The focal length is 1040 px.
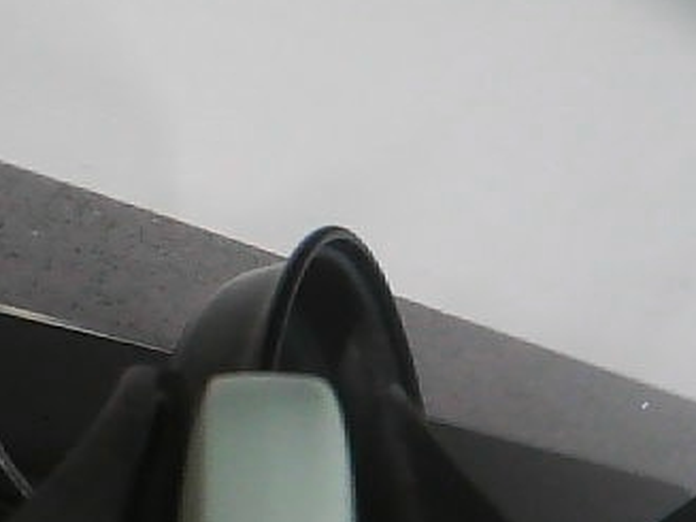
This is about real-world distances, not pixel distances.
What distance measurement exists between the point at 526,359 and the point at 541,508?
0.461 feet

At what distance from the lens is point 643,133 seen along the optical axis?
2.057ft

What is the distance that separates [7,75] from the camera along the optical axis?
463mm

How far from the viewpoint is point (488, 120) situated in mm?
578

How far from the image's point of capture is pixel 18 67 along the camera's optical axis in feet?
1.51

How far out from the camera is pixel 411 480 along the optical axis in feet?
0.32

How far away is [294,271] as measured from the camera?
0.18 meters

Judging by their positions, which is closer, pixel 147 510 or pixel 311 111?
pixel 147 510

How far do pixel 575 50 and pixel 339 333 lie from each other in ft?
1.24

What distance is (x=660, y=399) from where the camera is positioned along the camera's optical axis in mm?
878

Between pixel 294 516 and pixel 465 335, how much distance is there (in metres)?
0.64

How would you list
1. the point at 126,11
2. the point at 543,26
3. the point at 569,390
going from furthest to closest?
the point at 569,390
the point at 543,26
the point at 126,11

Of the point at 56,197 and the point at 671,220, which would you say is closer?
the point at 56,197

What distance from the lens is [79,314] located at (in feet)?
1.56

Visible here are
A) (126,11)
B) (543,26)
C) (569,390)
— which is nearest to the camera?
(126,11)

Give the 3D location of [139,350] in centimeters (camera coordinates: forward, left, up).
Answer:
(48.1, 9.7, -4.2)

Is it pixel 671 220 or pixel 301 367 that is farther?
pixel 671 220

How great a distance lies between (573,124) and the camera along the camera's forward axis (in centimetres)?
60.2

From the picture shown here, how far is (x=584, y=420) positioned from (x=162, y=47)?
1.453 feet

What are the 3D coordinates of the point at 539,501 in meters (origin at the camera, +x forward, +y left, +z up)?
(0.645, -0.114, -0.144)

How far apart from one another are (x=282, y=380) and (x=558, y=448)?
2.080 feet

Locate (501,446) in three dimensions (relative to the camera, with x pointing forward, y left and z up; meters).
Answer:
(0.657, -0.093, -0.113)

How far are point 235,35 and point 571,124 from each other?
0.710ft
